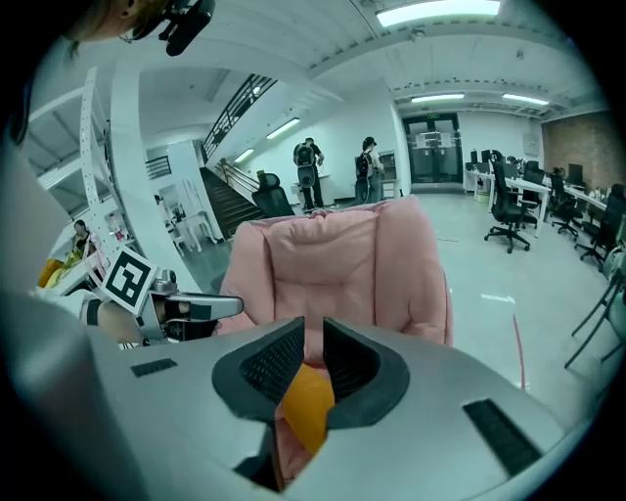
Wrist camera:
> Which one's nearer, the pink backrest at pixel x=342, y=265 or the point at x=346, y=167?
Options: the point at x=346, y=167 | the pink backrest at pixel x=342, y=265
the pink backrest at pixel x=342, y=265
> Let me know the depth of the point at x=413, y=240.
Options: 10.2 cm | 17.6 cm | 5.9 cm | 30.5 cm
30.5 cm
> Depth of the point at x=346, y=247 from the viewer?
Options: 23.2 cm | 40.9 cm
40.9 cm
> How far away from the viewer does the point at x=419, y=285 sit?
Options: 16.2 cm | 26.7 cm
26.7 cm
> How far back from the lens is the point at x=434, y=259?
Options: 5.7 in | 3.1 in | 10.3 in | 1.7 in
10.3 in
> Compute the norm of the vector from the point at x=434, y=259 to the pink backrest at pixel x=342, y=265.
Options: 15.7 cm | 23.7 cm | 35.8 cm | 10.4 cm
23.7 cm
